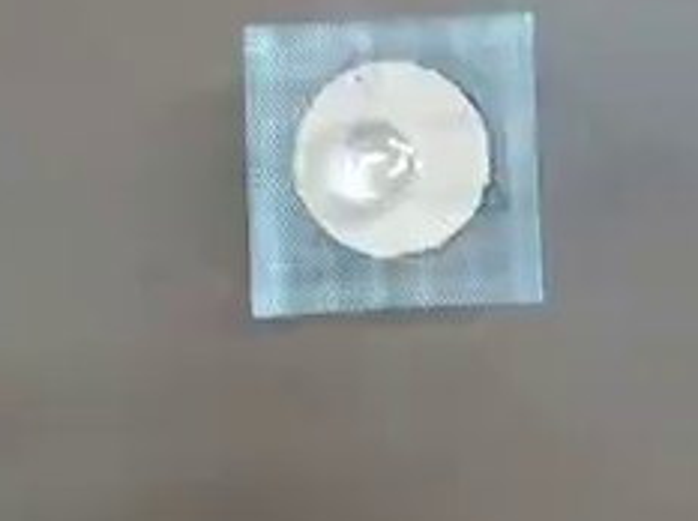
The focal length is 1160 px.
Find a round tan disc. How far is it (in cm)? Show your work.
Location: (390, 145)
Edges: (322, 90), (460, 228)
Apparent span = √((460 - 322)² + (228 - 90)²) = 195 px
True span ≈ 8.3 cm
Distance = focal length × true span / apparent span = 1160 × 8.3 / 195 = 49.4 cm
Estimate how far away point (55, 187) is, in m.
0.63
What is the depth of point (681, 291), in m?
0.62
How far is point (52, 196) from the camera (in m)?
0.63
